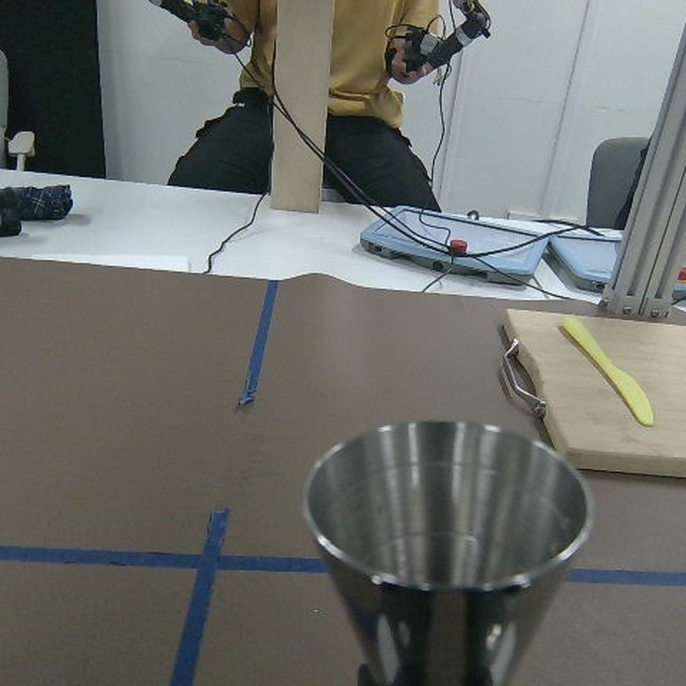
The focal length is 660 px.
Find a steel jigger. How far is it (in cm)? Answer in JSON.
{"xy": [449, 528], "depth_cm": 22.5}
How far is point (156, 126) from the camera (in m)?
2.401
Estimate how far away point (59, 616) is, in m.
0.319
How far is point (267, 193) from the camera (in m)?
1.408
